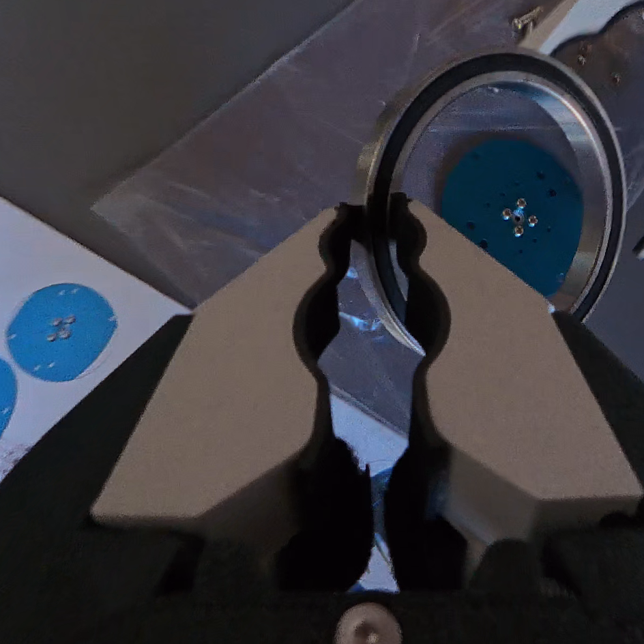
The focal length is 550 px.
Question: Which is at a greater distance from the camera, the point at 172,548 or the blue perforated disc at 509,216?
Answer: The blue perforated disc at 509,216.

Question: Say the depth of the grey table at 23,0.
Answer: 222 mm.

Question: Check whether the distance from the camera to the point at 222,224 is below 500 mm.
Answer: Yes.

